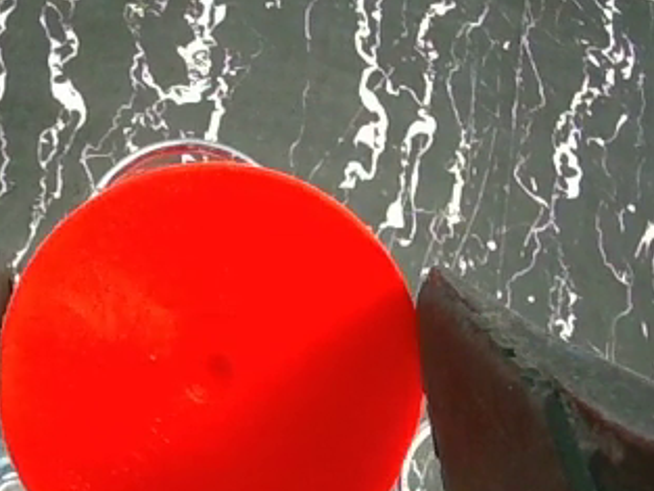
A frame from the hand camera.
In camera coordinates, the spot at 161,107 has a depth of 542 mm.
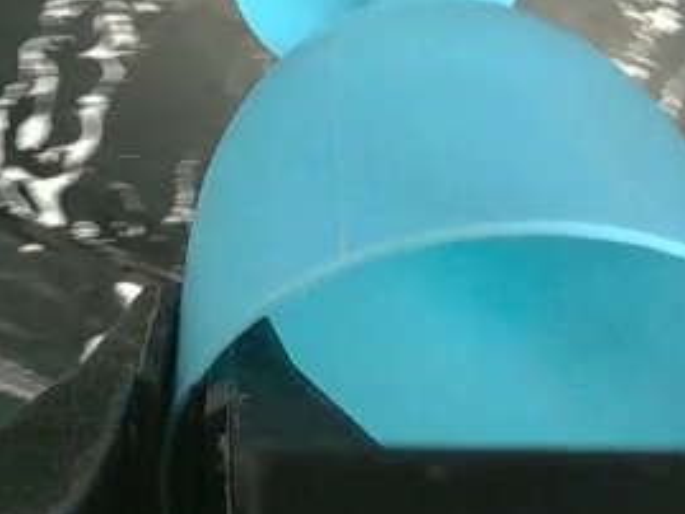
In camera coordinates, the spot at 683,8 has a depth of 316 mm.
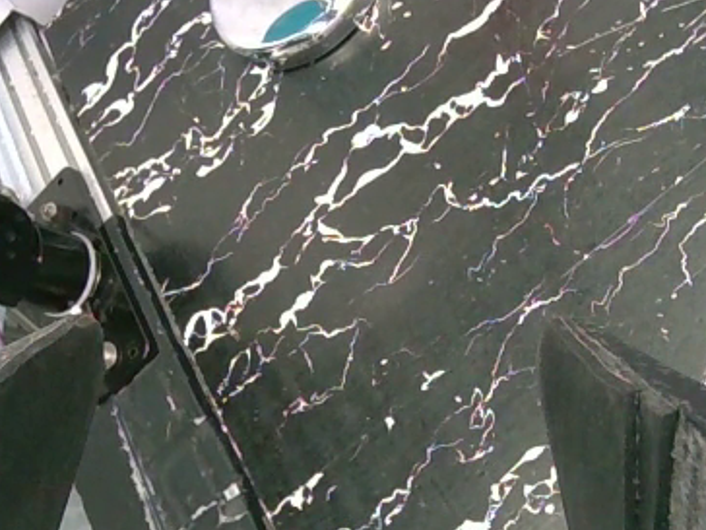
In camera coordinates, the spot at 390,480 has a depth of 419 mm.
